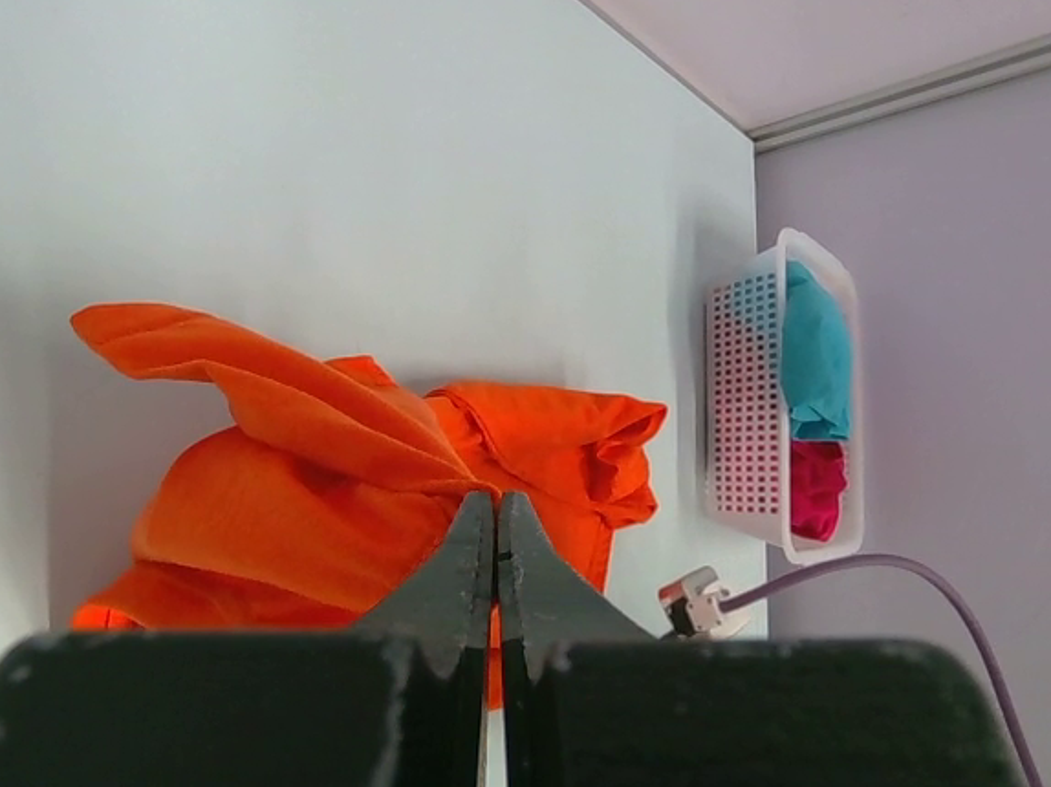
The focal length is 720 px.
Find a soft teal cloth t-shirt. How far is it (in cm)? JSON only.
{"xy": [817, 343], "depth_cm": 67.6}
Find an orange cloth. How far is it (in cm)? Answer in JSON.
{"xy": [288, 520], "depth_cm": 28.9}
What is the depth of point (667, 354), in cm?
74.9
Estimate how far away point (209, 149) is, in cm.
38.3
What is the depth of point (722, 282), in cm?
79.4
